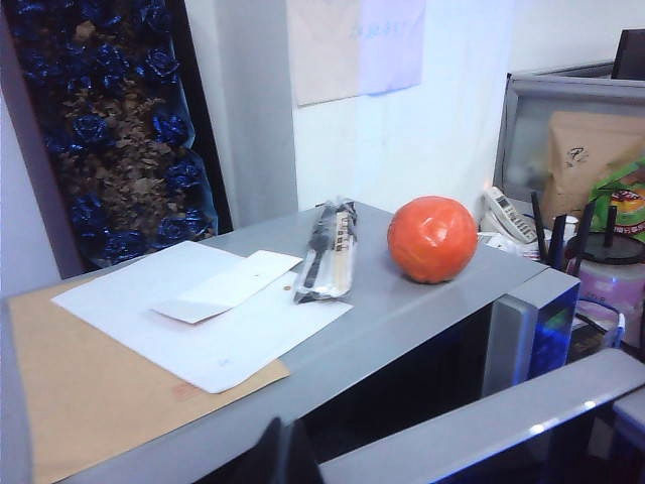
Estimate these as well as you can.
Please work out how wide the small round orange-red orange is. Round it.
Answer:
7 centimetres.
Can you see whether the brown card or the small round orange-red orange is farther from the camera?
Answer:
The small round orange-red orange.
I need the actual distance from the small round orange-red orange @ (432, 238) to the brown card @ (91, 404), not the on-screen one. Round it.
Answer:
26 centimetres.
